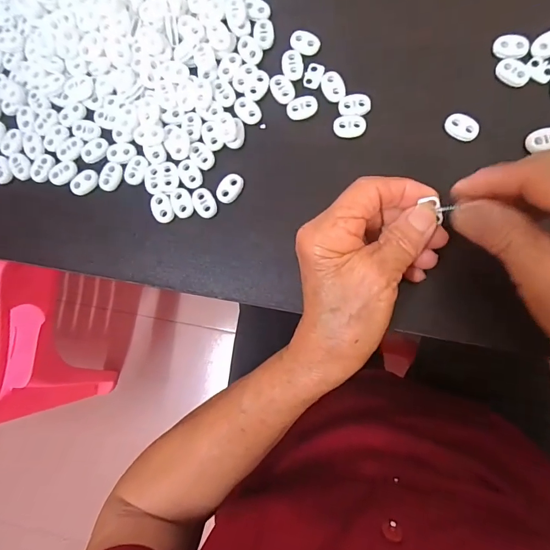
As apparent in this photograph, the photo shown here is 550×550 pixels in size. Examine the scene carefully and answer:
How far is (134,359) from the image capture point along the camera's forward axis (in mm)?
1074

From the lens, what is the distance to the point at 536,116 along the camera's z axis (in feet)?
0.875

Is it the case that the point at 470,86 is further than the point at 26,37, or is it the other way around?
the point at 26,37

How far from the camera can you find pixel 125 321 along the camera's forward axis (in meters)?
1.149

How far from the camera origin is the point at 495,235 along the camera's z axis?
0.205 meters

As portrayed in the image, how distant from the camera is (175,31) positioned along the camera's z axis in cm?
29.3

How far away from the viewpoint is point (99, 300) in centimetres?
110.3

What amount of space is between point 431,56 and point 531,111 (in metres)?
0.079

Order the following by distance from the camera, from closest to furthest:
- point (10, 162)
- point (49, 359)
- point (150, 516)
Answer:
point (150, 516)
point (10, 162)
point (49, 359)

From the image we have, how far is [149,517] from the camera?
267 mm

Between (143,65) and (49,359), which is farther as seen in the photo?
(49,359)

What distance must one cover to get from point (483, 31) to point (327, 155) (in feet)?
0.470

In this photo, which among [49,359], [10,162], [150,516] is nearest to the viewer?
[150,516]

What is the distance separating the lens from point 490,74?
0.892ft

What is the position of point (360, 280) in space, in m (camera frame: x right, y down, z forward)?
(0.044, 0.002, 0.204)

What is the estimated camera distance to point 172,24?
292mm

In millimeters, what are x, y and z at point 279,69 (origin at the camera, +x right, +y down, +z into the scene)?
(3, -154, 290)

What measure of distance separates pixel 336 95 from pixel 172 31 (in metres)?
0.134

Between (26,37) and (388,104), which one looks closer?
(388,104)

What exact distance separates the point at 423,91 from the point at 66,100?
270 millimetres

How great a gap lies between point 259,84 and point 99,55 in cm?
12.3

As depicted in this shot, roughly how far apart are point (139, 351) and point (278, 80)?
939 mm

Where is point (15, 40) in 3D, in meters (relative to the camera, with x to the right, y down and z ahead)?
(-0.208, -0.188, 0.310)
